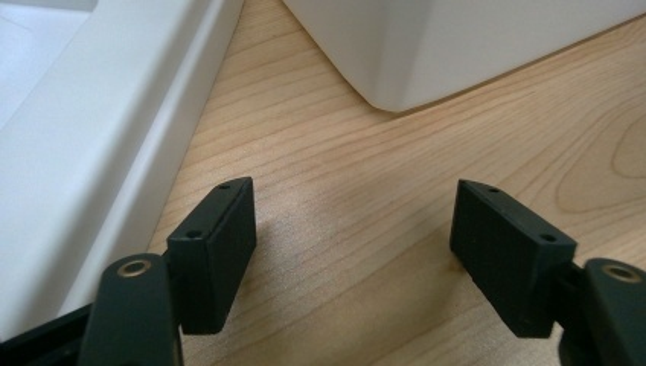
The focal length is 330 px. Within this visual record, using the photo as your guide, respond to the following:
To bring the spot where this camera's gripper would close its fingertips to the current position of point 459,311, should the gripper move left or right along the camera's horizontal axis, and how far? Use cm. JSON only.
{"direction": "right", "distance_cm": 3.1}

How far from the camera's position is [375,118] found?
5.27 inches

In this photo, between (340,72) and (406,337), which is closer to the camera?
(406,337)

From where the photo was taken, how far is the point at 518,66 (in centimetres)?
14.1

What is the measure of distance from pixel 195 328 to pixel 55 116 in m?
0.078

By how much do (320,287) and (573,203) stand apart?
95mm

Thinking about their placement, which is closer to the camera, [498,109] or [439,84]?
[439,84]

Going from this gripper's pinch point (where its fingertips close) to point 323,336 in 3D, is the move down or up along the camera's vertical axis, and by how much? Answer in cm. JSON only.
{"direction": "down", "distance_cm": 3.7}

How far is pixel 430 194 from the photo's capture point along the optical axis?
0.387 ft

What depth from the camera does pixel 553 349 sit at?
8.5 cm

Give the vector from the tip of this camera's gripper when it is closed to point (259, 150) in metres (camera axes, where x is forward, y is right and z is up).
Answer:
(0.012, -0.034, 0.020)

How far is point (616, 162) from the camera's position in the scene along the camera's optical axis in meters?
0.126

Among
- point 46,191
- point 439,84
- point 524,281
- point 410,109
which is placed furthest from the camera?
point 410,109

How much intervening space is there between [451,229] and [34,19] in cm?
16.7

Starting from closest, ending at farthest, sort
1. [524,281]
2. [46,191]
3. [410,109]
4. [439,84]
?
[524,281] → [46,191] → [439,84] → [410,109]

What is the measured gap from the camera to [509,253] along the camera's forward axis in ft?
0.220

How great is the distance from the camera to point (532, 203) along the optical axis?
117 millimetres

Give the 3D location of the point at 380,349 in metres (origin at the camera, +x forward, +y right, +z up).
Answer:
(0.094, 0.016, -0.047)

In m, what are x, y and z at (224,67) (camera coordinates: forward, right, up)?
(0.147, -0.044, 0.051)

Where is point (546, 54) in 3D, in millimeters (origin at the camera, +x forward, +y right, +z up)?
(143, 97, 56)

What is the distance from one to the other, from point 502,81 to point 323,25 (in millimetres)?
83

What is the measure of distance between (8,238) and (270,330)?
69 millimetres

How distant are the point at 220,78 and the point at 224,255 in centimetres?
9.7

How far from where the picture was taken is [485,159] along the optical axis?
0.411ft

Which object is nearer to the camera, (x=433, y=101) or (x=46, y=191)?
(x=46, y=191)

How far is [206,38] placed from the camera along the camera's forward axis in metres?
0.131

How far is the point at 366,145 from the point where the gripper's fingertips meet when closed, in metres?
0.027
